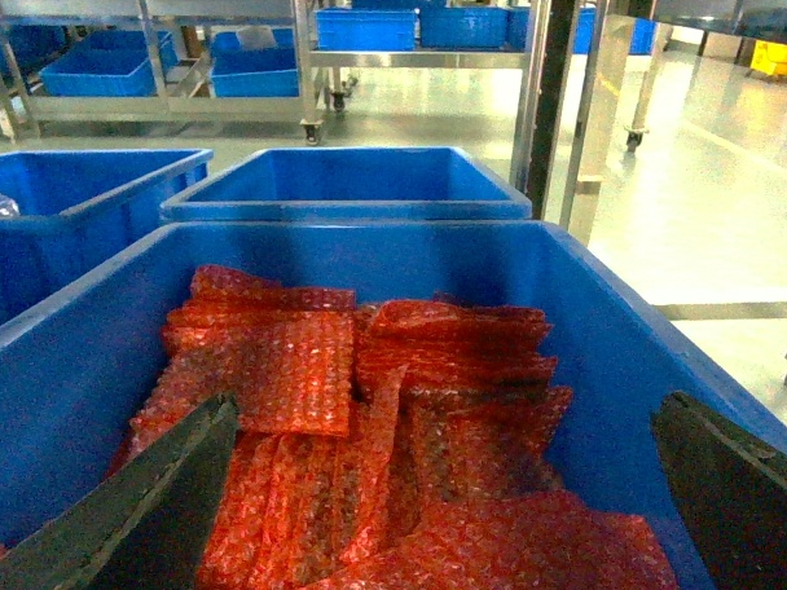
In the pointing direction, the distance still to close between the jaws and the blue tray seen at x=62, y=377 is 14.3 cm.
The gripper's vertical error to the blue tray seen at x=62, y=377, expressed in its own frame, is 11.5 cm down.
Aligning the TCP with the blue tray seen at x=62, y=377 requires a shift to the left.
